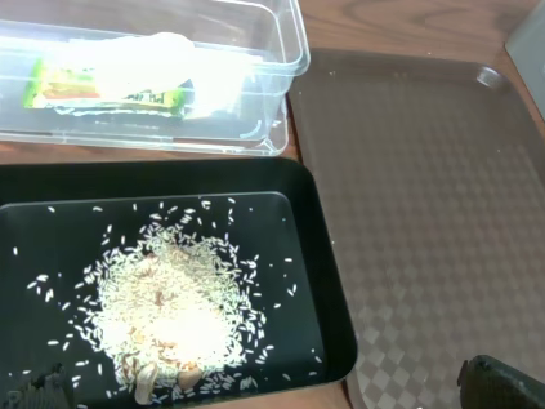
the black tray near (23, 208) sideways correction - left by 0.191 m
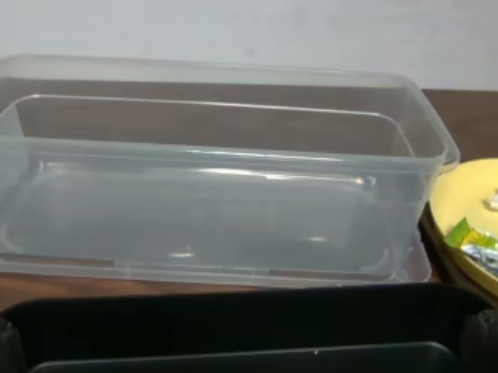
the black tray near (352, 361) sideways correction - right by 0.065 m
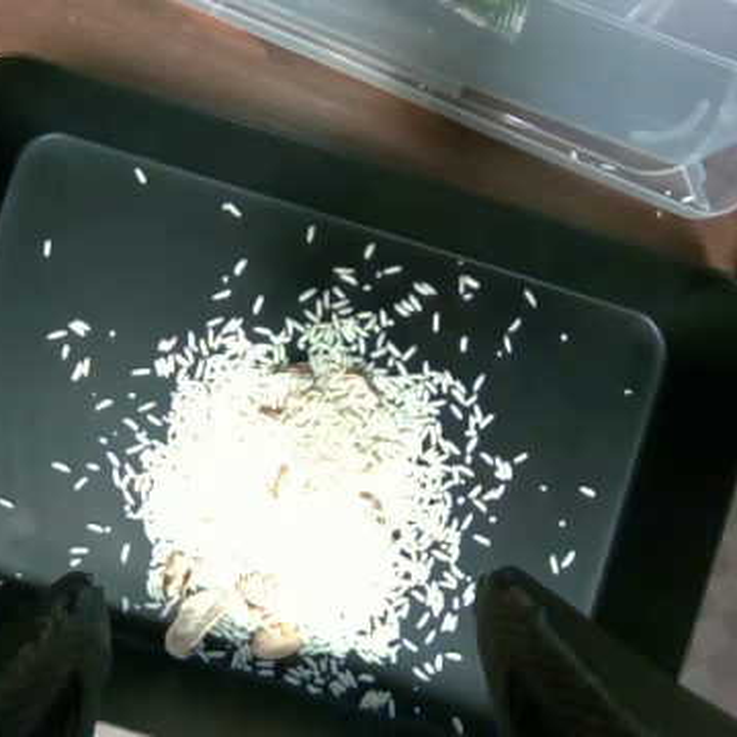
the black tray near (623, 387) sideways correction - right by 0.123 m
